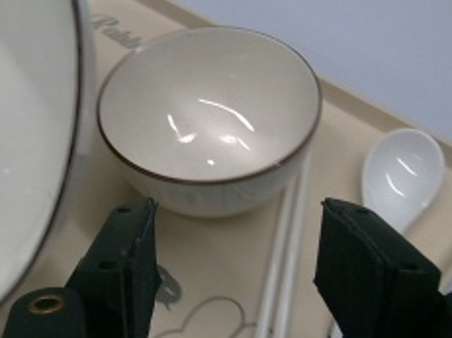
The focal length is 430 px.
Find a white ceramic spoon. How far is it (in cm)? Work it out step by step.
Position in the image: (400, 174)
Endpoints: (372, 148), (431, 200)
Size in the image = sqrt((431 - 372)**2 + (200 - 148)**2) = 79 px
Physical size ~ 4.3 cm
Distance = focal length * physical size / size in the image = 430 * 4.3 / 79 = 23.4 cm
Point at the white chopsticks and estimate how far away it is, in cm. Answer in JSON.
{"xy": [276, 305], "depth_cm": 22.3}
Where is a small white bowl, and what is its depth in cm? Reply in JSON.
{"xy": [208, 116], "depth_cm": 26.6}
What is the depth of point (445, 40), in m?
0.323
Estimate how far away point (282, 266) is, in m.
0.235
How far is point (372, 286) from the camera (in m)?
0.078
